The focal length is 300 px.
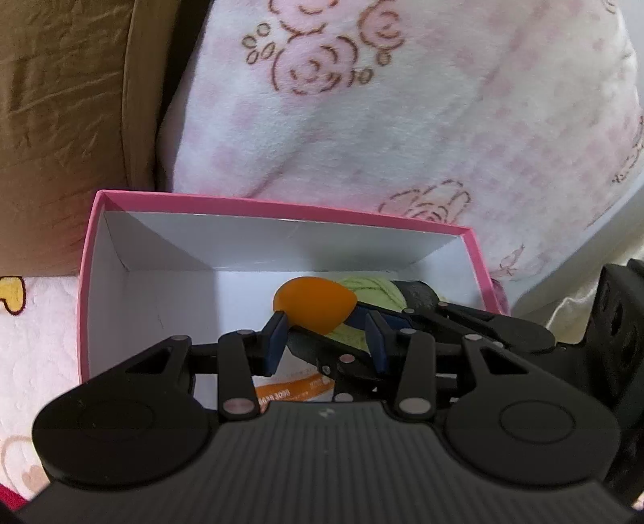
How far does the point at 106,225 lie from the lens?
130mm

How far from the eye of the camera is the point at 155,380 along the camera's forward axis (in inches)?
2.48

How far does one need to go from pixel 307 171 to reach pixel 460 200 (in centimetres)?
14.3

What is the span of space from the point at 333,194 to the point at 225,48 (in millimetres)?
111

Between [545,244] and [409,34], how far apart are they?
14.88 inches

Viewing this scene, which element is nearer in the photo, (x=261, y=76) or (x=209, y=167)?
(x=261, y=76)

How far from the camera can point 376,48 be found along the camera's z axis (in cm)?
11.1

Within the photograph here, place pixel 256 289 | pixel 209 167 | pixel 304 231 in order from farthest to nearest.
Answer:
pixel 256 289 → pixel 304 231 → pixel 209 167

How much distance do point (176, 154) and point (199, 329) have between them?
0.128 meters

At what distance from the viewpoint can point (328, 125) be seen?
144mm

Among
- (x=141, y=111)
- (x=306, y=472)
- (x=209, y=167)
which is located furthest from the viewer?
(x=209, y=167)

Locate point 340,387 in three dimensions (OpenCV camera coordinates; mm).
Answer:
(7, 61, 125)

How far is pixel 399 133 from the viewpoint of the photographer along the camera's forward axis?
0.525 ft

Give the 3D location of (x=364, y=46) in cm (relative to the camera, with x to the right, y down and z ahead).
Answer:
(1.7, -8.9, 10.9)

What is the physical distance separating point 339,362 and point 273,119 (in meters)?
0.120

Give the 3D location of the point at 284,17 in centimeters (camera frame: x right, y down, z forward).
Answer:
(-1.8, -9.9, 9.9)

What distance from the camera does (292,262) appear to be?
0.796ft

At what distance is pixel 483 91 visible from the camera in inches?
5.65

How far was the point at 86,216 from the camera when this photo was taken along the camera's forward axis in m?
0.127

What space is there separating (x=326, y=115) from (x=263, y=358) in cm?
11.4

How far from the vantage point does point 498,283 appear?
1.349 feet

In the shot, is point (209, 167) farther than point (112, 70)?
Yes
